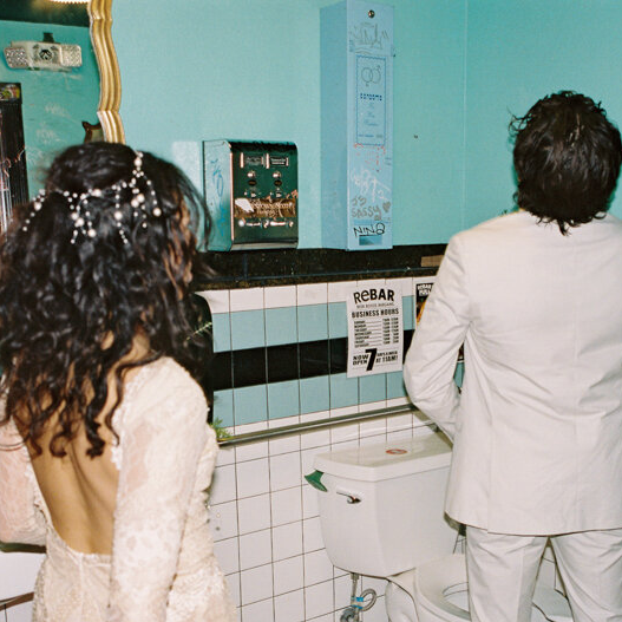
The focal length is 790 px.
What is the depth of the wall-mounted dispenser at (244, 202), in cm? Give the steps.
Edge pixels: (250, 141), (250, 249)
Actual span ≈ 33.0 cm
Apparent span = 249 - 141 = 108 px
Distance from the camera = focal length × actual span / apparent span = 790 × 33.0 / 108 = 241.4 cm
